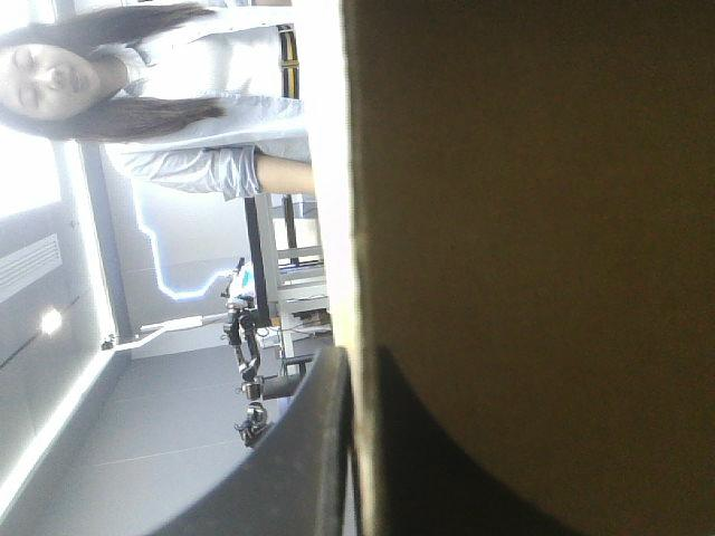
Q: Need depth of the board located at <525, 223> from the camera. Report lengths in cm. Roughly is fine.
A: 10cm
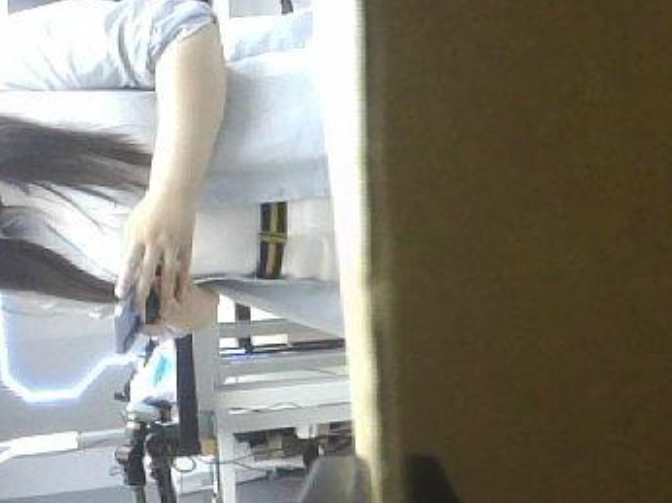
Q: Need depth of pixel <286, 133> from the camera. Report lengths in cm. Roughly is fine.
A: 122cm
